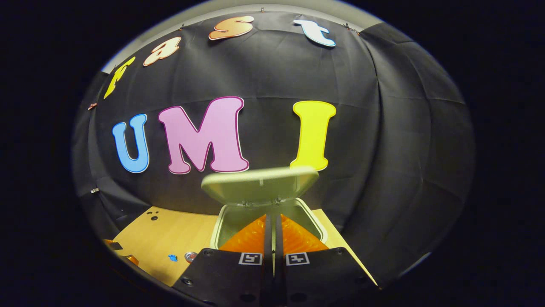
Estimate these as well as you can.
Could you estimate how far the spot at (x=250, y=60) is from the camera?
36.2 cm
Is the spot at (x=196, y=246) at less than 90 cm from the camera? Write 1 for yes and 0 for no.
1
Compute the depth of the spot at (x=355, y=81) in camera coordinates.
41.4 cm
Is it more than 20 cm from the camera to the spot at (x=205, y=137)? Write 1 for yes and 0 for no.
1
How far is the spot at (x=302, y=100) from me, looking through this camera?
42.8 cm
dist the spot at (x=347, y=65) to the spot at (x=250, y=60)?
40.5 cm
